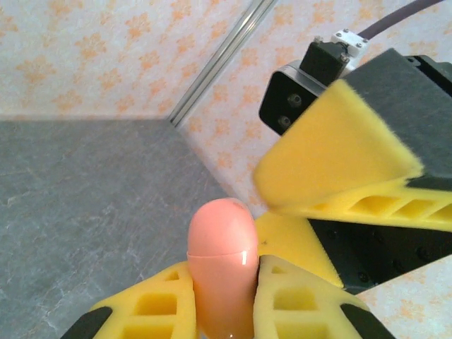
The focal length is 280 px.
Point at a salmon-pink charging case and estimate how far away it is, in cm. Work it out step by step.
Position in the image: (222, 253)
Opposite edges: (188, 268), (257, 268)
Size in the image = 257 − 188 = 69 px
Real size ≈ 1.9 cm
Distance = focal length × real size / size in the image = 280 × 1.9 / 69 = 7.7 cm
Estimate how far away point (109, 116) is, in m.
0.65
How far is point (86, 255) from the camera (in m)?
0.40
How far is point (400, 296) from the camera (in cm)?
64.0
